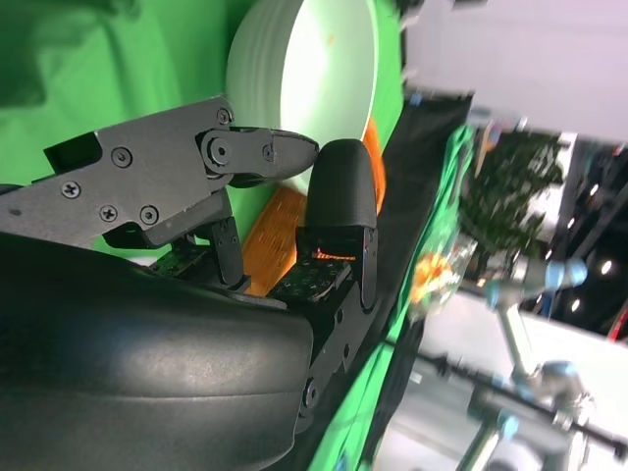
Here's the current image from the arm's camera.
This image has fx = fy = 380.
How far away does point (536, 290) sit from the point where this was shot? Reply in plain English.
The camera is separated from point (536, 290) by 1158 mm.

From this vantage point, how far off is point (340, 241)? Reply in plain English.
Looking through the camera, point (340, 241) is about 153 mm away.

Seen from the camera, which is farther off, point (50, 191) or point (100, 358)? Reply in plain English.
Of point (50, 191) and point (100, 358), the more distant from the viewpoint is point (50, 191).

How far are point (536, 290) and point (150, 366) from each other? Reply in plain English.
Going straight from point (536, 290) to point (150, 366) covers 1302 mm.

